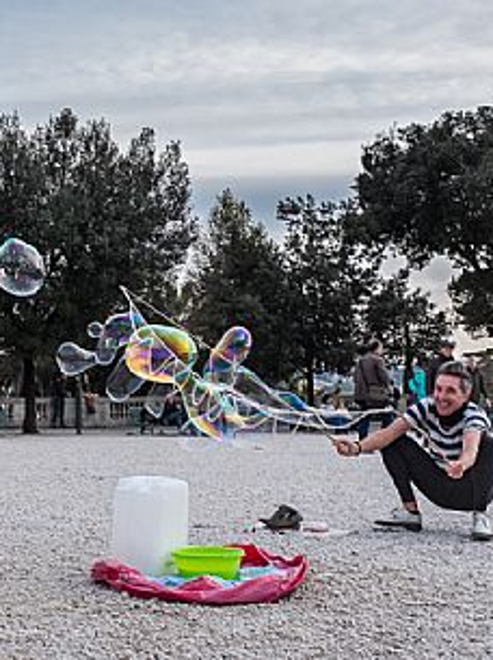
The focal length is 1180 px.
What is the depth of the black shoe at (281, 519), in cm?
803.5
